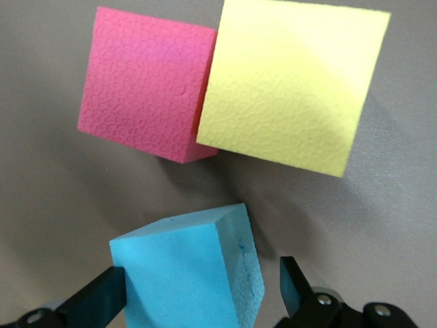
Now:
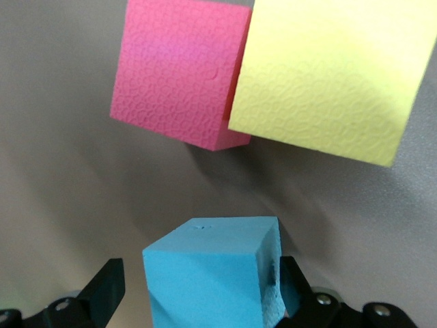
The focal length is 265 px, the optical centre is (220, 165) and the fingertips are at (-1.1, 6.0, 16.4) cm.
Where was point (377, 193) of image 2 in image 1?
[335, 198]
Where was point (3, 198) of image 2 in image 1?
out of view
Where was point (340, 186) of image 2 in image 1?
[302, 193]
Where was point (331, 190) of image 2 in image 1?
[295, 197]
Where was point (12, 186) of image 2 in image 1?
out of view
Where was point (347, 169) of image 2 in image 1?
[308, 178]
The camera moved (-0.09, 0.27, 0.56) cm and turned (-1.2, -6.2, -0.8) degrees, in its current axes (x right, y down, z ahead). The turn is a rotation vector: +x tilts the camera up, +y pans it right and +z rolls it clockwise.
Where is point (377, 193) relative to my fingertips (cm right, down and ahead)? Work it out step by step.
In image 1: (335, 198)
Lens distortion: small
With the camera's turn undone = (335, 198) rotated by (1.2, 6.2, 0.8) degrees = (370, 196)
Disparity in x = 370 - 377 = -7 px, too small to triangulate
Estimated depth ~ 14.6 cm
Right of the camera = (x - centre x) * depth / focal length = (377 - 220) * 14.6 / 265 = 8.6 cm
Down from the camera = (y - centre y) * depth / focal length = (193 - 165) * 14.6 / 265 = 1.5 cm
Offset = (right, down, depth) - fingertips = (8.6, 1.5, 14.6) - (-1.1, 6.0, 16.4) = (9.7, -4.5, -1.8) cm
Between the fingers? no
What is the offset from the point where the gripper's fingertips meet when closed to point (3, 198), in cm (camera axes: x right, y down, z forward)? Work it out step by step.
In image 1: out of view, so can't triangulate
Estimated depth ~ 26.3 cm
Right of the camera ~ -21.7 cm
Down from the camera ~ 3.4 cm
Offset = (right, down, depth) - fingertips = (-21.7, 3.4, 26.3) - (-1.1, 6.0, 16.4) = (-20.6, -2.6, 9.9) cm
Between the fingers? no
